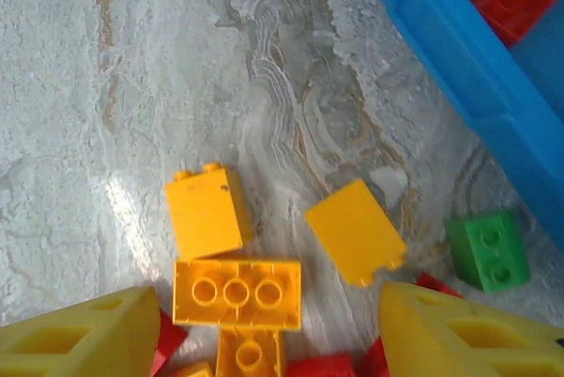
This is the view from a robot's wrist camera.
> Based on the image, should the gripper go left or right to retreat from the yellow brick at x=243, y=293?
right
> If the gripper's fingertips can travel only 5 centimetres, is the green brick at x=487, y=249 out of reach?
yes
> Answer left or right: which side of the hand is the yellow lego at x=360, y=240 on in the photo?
right
